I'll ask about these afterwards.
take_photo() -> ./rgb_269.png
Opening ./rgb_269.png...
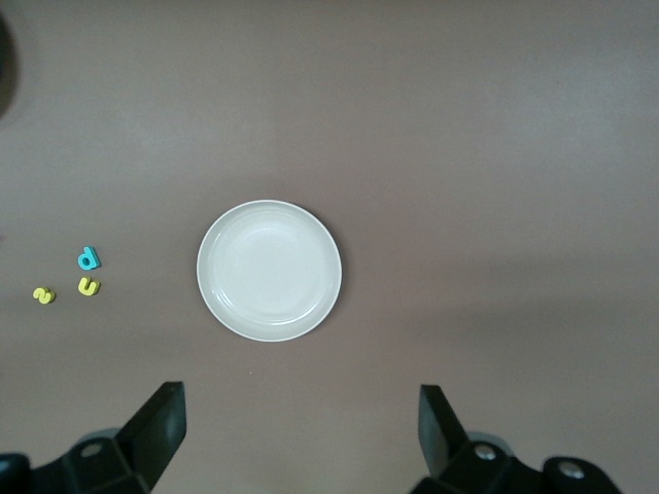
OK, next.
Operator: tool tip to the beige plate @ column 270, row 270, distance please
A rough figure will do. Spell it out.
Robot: Four hundred seven millimetres.
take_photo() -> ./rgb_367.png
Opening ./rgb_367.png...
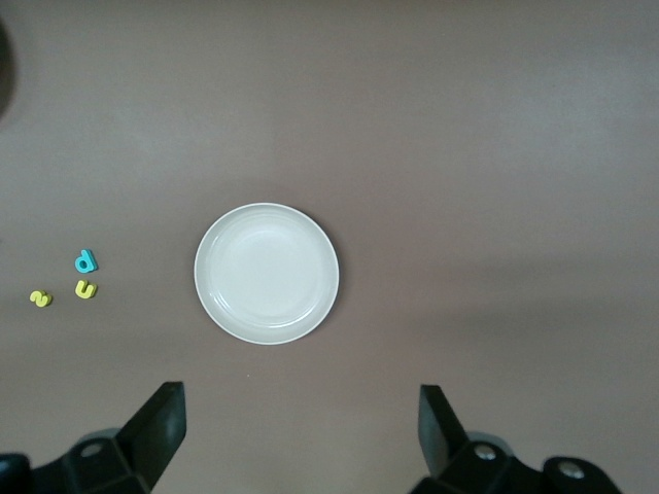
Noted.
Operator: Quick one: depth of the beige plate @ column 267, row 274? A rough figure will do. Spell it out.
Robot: Five hundred sixty-three millimetres.
